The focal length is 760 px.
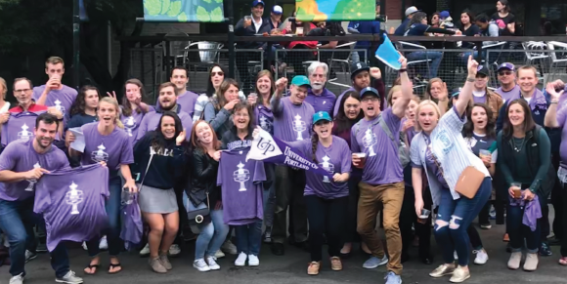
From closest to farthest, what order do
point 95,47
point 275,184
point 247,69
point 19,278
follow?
1. point 19,278
2. point 275,184
3. point 247,69
4. point 95,47

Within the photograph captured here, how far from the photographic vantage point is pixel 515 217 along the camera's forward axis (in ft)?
24.2

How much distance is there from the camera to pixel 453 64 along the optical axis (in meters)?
11.6

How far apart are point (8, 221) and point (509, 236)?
478cm

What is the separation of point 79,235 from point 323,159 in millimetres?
2330

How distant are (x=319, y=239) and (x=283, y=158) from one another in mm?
838

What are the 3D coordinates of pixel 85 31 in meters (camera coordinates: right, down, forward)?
(-3.67, -2.05, 13.82)

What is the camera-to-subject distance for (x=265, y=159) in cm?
712

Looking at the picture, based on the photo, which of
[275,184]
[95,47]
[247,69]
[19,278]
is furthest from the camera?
[95,47]

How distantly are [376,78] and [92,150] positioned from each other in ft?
10.3

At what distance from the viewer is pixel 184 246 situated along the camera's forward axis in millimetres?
8248

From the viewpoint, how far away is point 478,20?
14.8m

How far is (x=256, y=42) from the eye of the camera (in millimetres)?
11342

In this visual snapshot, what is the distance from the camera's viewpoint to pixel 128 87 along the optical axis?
789 cm

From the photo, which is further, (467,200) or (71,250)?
(71,250)

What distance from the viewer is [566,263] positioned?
754cm

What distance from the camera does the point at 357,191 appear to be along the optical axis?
7.67 m

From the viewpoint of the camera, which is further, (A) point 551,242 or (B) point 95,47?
(B) point 95,47

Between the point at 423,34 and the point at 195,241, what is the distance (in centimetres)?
569

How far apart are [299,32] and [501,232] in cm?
451

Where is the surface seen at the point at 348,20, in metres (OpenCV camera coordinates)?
(0.83, -1.56, 9.68)

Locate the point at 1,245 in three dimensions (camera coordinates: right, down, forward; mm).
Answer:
(-2858, 1051, 7518)

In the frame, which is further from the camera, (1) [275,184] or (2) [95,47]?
(2) [95,47]
